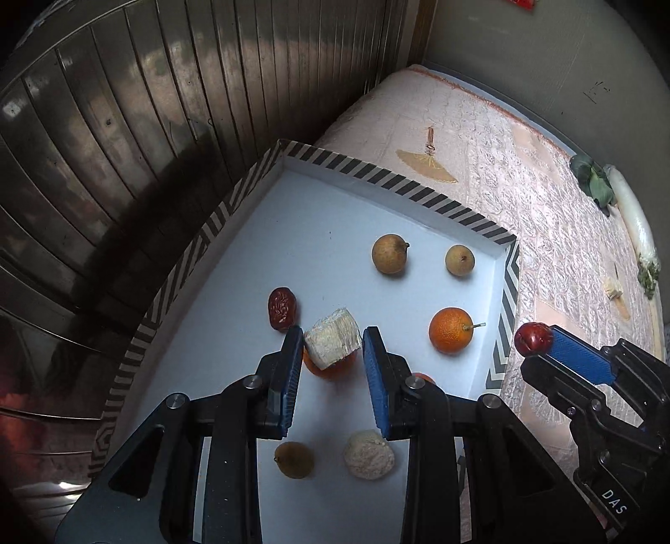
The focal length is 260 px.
Estimate the real-world distance between the spot at (x=505, y=255) and the spot at (x=318, y=157). Answer in a sentence.
As the crow flies, the spot at (x=505, y=255) to the spot at (x=318, y=157) is 18.2 cm.

Find the depth of the spot at (x=505, y=255). Answer in a sentence.
The spot at (x=505, y=255) sits 18.6 cm from the camera.

What depth would a depth sensor at the camera report for the spot at (x=254, y=135)? Answer in a sentence.
The distance from the camera to the spot at (x=254, y=135) is 22.4 cm.

depth of the spot at (x=543, y=361)
Answer in a sentence.
The distance from the camera to the spot at (x=543, y=361) is 8.8 cm.

Between the spot at (x=193, y=416) and the spot at (x=318, y=157), which is at greater depth? Answer in a sentence.
Depth comparison of the spot at (x=193, y=416) and the spot at (x=318, y=157): the farther is the spot at (x=318, y=157).

How far are the spot at (x=309, y=391) and the spot at (x=254, y=135) from each other? Answer in a sentence.
The Euclidean distance from the spot at (x=309, y=391) to the spot at (x=254, y=135) measures 23.4 cm.

